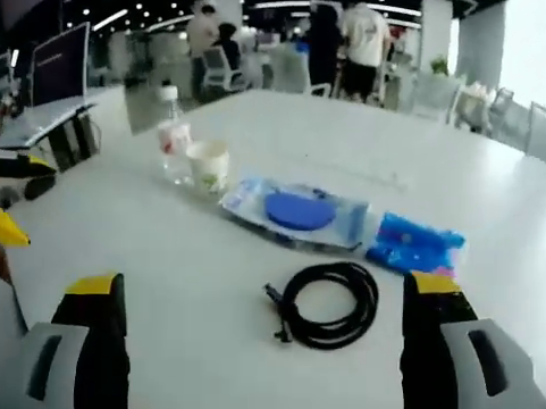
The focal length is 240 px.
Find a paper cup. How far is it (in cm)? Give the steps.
Position in the image: (208, 156)
Endpoints: (207, 141), (207, 194)
Size in the image = 194 - 141 = 53 px
Actual size ≈ 9.0 cm
Depth = focal length · actual size / size in the image = 240 · 9.0 / 53 = 40.8 cm
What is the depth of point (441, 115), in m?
1.616
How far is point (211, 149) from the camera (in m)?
0.393
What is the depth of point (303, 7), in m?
4.305
